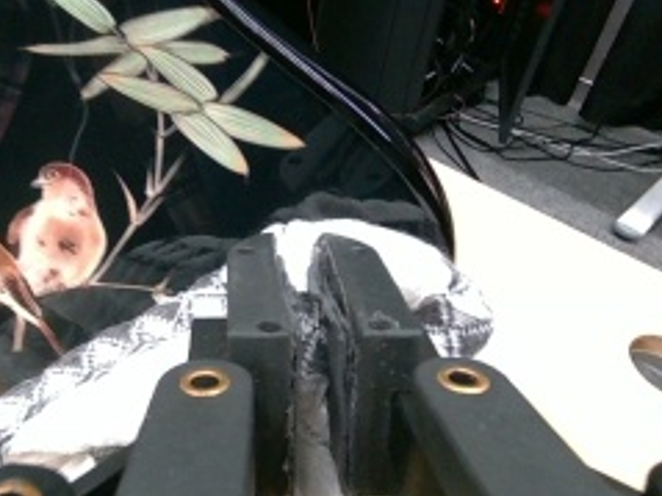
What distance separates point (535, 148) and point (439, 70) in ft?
1.286

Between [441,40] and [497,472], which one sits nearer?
[497,472]

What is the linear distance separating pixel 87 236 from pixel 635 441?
303 millimetres

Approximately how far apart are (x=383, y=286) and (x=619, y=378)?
1.047ft

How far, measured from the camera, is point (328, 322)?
0.090 meters

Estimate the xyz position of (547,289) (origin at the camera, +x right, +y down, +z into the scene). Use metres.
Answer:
(0.135, 0.026, 0.405)

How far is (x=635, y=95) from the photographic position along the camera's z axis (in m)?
1.972

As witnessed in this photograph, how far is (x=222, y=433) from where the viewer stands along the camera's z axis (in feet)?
0.196

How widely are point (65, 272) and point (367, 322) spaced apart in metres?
0.083

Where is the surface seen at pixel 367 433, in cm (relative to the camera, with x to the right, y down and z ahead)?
(0.4, 2.4, 7.8)

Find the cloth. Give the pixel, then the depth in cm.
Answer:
(81,408), 9.0 cm

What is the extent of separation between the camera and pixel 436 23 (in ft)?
5.037

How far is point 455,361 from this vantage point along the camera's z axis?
75 mm

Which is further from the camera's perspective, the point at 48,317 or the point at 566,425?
the point at 566,425

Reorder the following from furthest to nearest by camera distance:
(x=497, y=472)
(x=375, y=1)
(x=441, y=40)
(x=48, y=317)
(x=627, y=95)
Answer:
(x=627, y=95), (x=441, y=40), (x=375, y=1), (x=48, y=317), (x=497, y=472)

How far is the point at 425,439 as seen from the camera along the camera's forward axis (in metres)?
0.068

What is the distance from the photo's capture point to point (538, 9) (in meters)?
1.610

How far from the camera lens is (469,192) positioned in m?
0.476
